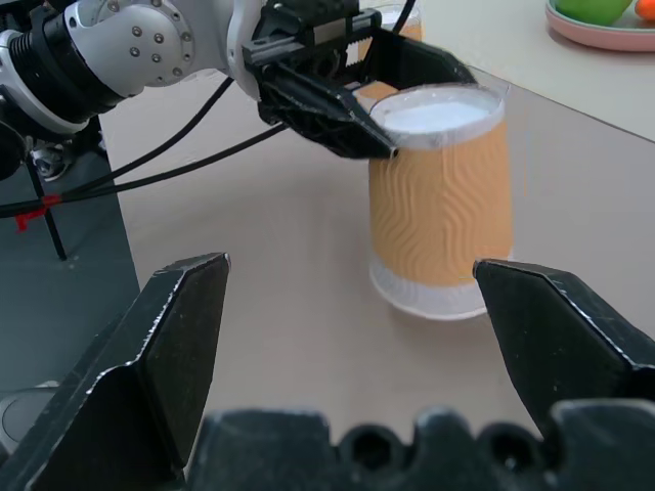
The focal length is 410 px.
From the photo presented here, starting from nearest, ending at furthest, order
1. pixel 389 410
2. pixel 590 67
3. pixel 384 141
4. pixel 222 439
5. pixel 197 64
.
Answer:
1. pixel 222 439
2. pixel 384 141
3. pixel 389 410
4. pixel 197 64
5. pixel 590 67

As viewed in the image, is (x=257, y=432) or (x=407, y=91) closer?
(x=257, y=432)

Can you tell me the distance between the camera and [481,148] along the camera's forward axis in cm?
15.9

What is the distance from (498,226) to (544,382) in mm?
114

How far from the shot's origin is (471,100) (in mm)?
171

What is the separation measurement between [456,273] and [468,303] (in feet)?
0.054

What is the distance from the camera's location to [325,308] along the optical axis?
9.37 inches

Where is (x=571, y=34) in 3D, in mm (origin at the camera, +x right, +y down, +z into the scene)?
(271, -223, 433)

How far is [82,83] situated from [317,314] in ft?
0.636

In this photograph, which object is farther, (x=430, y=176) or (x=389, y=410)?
(x=389, y=410)

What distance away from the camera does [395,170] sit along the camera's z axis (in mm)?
165

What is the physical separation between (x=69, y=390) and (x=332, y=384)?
16.5 cm

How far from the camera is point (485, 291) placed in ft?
0.323

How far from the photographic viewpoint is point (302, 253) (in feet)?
0.892

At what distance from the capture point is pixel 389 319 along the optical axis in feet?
0.746

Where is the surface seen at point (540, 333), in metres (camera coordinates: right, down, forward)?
(0.041, 0.018, 0.075)

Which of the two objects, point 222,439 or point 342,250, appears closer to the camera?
point 222,439

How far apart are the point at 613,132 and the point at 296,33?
0.286 meters

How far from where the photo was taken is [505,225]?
0.180 meters

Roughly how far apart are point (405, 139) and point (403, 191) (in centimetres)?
2.3

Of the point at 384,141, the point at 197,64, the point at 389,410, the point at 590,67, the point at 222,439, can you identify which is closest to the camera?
the point at 222,439

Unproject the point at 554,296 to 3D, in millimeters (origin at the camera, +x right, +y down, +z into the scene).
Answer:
(41, 10, 71)

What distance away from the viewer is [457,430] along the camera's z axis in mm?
49
